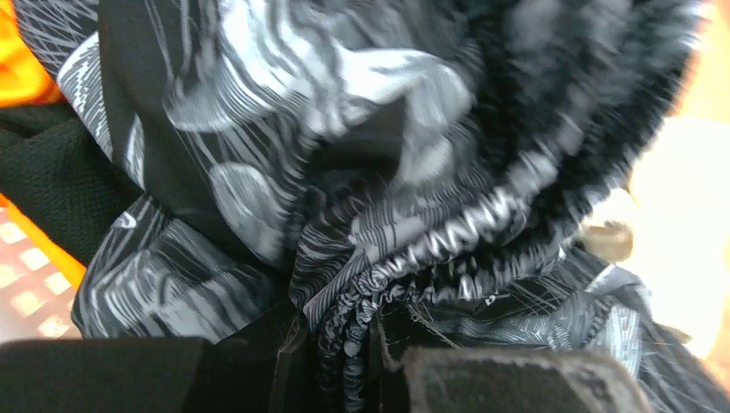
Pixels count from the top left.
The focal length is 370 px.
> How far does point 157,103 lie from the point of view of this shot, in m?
0.096 metres
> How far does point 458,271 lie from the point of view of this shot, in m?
0.103 metres
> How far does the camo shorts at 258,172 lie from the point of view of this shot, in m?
0.096 metres
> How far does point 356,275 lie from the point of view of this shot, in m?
0.093 metres
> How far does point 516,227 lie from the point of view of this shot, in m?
0.104 metres
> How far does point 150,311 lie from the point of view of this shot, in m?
0.101 metres
